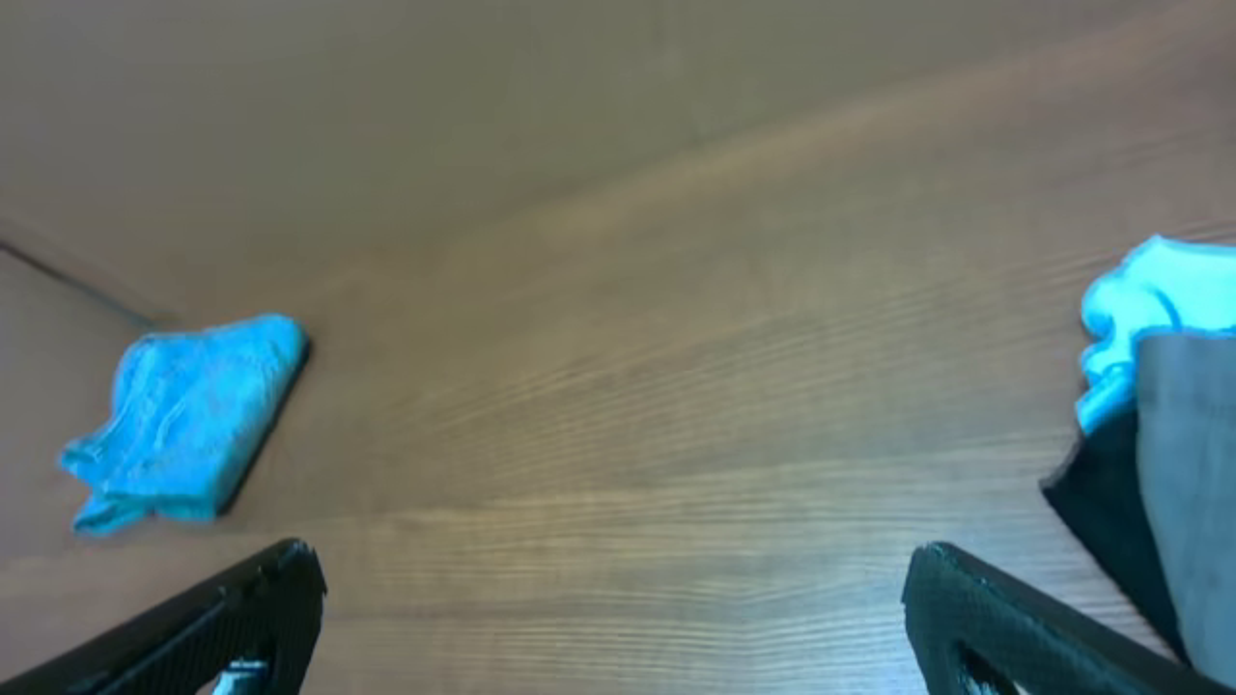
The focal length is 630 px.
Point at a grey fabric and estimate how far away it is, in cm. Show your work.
Pixel: (1186, 363)
Edges: (1186, 334), (1186, 649)
Span in the image = 649 - 334 = 315 px
Real span ~ 13.8 cm
Distance from the camera = focal length * real span / span in the image = 630 * 13.8 / 315 = 27.6 cm
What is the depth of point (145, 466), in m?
0.624
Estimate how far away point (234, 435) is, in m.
0.606
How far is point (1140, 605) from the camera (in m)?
0.266
